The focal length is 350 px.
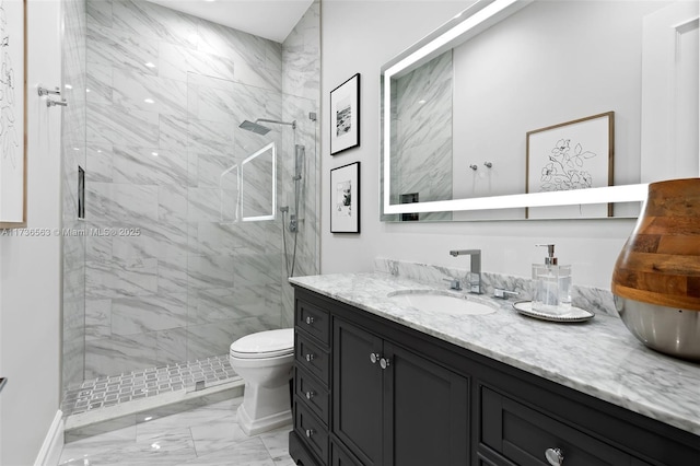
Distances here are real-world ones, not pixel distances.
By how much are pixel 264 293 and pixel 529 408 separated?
2598mm

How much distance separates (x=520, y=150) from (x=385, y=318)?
2.61 feet

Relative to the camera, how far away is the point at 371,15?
2.07 m

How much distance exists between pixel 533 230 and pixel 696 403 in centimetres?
80

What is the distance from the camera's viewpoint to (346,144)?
2270 mm

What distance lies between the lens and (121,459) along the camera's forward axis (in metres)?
1.79

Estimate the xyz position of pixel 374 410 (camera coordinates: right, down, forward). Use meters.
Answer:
(0.08, 0.59, 1.17)

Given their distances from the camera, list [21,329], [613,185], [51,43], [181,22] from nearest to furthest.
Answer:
[613,185] → [21,329] → [51,43] → [181,22]

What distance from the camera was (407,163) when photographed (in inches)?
71.7

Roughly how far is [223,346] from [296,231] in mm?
1166

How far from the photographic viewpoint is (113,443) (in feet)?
6.29

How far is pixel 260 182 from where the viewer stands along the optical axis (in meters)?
2.81

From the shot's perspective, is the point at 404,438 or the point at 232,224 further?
the point at 232,224

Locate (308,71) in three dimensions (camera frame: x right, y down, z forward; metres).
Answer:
(-0.33, -1.30, 2.80)

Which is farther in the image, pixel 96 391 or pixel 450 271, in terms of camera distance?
pixel 96 391

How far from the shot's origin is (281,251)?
299 centimetres

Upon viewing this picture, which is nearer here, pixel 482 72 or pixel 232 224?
pixel 482 72

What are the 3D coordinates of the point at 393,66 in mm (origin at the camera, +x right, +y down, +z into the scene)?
(231, -893, 1865)

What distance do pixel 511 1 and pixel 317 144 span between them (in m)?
1.59

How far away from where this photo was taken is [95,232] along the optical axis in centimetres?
257

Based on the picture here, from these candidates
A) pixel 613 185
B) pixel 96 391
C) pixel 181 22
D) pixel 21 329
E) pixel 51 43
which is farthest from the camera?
pixel 181 22

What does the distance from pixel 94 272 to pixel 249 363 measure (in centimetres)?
152

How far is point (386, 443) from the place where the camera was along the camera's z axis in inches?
43.5
